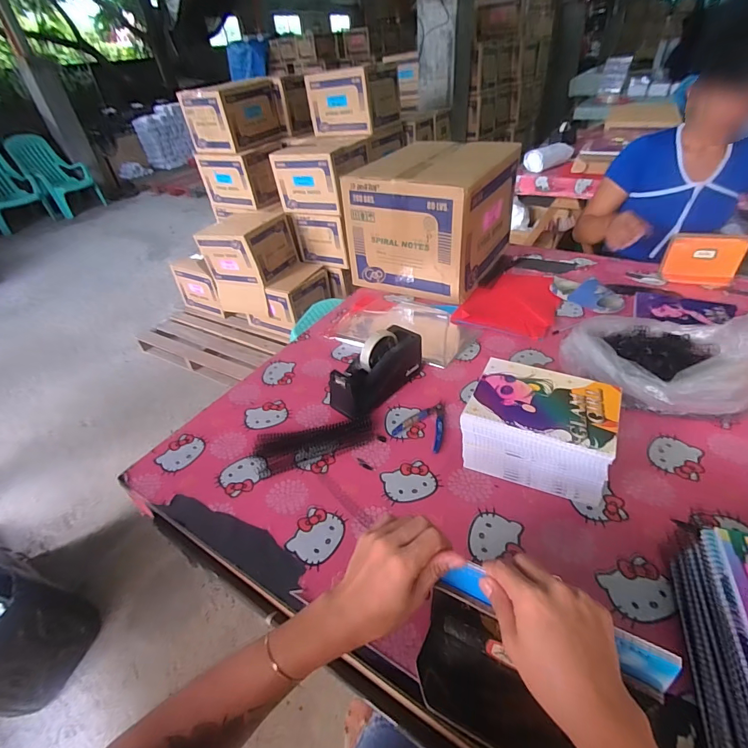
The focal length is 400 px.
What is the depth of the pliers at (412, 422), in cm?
71.5
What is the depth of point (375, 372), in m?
0.72
